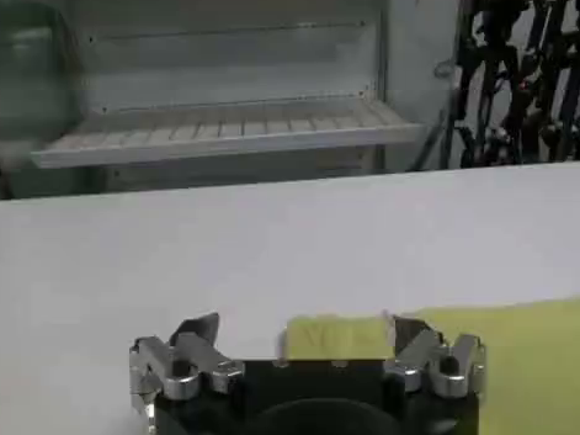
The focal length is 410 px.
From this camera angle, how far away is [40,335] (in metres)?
0.276

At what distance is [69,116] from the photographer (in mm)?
1136

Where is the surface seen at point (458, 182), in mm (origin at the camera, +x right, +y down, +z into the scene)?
(205, -42, 500)

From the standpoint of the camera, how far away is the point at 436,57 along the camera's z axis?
1.200 meters

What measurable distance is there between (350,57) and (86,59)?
30.62 inches

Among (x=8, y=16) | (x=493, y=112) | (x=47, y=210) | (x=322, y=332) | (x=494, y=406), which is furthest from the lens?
(x=493, y=112)

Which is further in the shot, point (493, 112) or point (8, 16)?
point (493, 112)

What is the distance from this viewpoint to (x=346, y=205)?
0.452 metres

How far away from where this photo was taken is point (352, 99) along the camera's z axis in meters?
1.240

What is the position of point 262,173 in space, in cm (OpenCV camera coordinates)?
(-8.9, -14.3, 131.7)

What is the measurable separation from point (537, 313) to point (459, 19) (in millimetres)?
698

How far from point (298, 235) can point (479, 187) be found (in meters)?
0.240

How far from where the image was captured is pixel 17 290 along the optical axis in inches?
12.78

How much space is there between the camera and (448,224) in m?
0.404

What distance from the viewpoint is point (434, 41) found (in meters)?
1.158

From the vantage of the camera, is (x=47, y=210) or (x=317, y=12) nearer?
(x=47, y=210)

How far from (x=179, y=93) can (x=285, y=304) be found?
1083 mm

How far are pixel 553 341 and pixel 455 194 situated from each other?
23.7cm

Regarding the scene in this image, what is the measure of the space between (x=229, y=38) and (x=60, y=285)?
103.3cm

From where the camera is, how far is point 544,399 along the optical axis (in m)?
0.221

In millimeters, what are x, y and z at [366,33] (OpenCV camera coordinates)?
(226, -545, 1218)

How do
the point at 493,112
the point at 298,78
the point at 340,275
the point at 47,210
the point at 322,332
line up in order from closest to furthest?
the point at 322,332 < the point at 340,275 < the point at 47,210 < the point at 493,112 < the point at 298,78

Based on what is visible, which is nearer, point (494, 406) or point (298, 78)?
point (494, 406)
